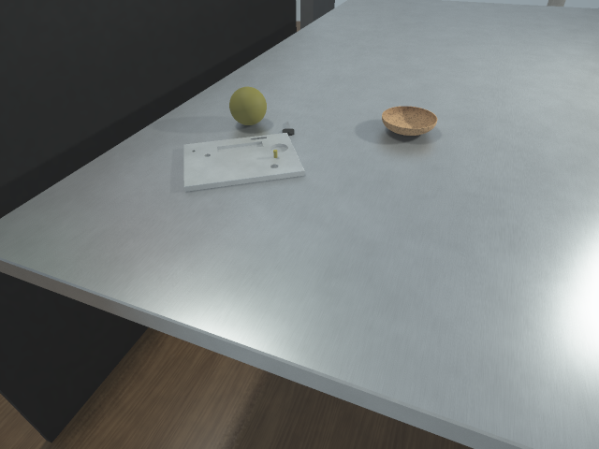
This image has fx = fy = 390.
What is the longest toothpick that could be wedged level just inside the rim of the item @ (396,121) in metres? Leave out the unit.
0.091

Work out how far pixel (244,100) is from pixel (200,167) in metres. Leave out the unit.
0.161

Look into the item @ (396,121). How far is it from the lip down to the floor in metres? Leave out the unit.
0.022

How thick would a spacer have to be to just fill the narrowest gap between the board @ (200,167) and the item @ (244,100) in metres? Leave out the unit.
0.040

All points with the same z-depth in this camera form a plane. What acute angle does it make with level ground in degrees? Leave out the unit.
51

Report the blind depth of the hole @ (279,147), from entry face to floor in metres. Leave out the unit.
0.005

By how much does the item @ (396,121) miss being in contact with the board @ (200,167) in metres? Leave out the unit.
0.165

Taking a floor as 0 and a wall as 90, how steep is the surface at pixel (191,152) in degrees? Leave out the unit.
0

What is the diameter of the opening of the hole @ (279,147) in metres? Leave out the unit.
0.029

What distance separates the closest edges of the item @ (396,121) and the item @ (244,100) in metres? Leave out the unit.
0.204

